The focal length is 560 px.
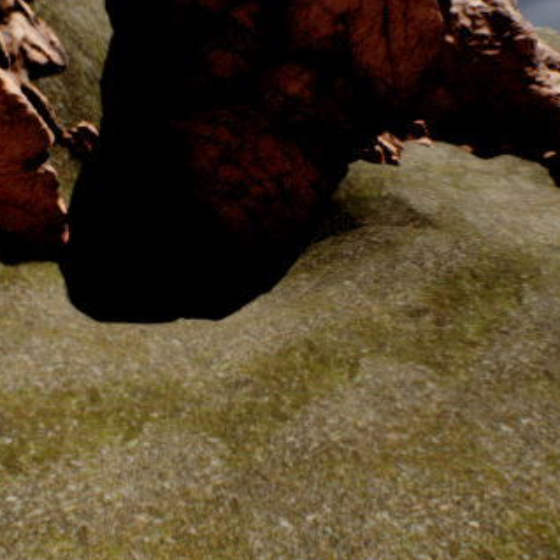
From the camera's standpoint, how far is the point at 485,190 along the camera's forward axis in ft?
39.1

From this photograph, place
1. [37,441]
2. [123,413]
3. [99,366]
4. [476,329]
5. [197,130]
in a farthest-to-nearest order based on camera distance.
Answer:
1. [197,130]
2. [476,329]
3. [99,366]
4. [123,413]
5. [37,441]

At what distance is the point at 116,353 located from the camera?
761 centimetres

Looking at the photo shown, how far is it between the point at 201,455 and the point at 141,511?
0.95m

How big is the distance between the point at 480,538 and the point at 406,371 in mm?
2193

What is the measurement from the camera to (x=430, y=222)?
10236 mm

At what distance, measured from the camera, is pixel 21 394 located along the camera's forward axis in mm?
6425

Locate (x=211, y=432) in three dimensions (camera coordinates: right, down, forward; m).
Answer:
(-0.83, 1.76, 6.70)

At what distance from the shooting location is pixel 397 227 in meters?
10.4

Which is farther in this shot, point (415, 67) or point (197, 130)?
point (415, 67)

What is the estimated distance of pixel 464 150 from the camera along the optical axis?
545 inches

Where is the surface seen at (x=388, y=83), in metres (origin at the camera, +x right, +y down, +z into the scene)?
(2.59, -4.81, 13.69)

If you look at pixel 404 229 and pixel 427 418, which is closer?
pixel 427 418

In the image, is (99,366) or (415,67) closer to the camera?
(99,366)

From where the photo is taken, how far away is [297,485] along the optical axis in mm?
6347

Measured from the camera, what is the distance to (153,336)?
8222 mm

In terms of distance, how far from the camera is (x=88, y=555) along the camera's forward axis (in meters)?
5.13

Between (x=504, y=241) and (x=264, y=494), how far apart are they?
6147 millimetres

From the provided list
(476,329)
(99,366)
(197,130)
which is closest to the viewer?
(99,366)

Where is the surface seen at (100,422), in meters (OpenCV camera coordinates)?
(-2.09, 1.62, 6.44)

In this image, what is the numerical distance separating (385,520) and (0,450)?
13.2 ft

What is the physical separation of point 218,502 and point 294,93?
359 inches

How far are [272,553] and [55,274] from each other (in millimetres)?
5184
